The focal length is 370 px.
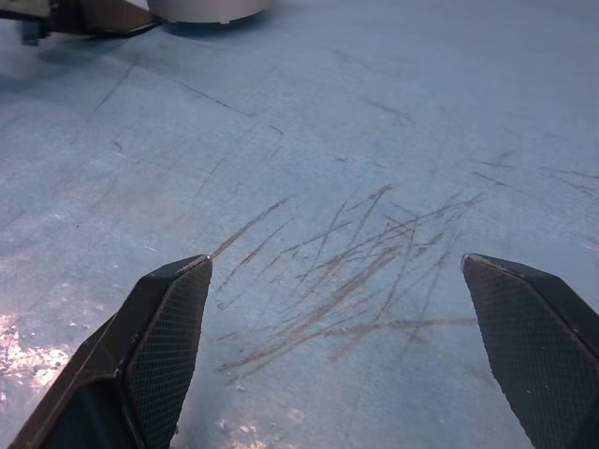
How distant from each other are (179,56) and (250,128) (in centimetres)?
9.5

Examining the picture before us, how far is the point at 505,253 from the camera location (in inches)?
5.95

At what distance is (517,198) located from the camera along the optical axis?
0.559ft

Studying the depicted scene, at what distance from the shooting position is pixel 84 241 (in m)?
0.15

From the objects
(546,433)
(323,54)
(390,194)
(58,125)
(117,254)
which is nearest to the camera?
(546,433)

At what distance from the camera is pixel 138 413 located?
0.06 meters

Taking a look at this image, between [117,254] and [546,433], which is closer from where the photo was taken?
[546,433]

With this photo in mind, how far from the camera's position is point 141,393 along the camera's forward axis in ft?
0.20

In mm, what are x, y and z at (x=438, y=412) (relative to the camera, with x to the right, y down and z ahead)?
(44, 58, 113)

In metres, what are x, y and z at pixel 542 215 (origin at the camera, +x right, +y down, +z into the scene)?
(0.112, -0.004, 0.165)

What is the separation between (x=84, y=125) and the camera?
197 millimetres

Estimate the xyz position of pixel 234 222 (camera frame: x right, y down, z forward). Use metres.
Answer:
(-0.025, -0.001, 0.157)

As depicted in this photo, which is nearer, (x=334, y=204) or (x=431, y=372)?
(x=431, y=372)

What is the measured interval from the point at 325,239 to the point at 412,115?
10.4 cm

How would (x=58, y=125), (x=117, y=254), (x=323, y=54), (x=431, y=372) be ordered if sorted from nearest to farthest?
(x=431, y=372), (x=117, y=254), (x=58, y=125), (x=323, y=54)

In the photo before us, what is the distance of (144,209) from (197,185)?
2.6cm

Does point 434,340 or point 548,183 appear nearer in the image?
point 434,340

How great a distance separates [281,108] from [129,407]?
7.06 inches

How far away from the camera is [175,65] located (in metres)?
0.24

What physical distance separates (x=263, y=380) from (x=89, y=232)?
0.311 feet

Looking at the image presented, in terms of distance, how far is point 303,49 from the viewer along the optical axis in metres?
0.26

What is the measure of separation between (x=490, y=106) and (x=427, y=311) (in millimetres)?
149

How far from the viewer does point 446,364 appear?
0.400 ft
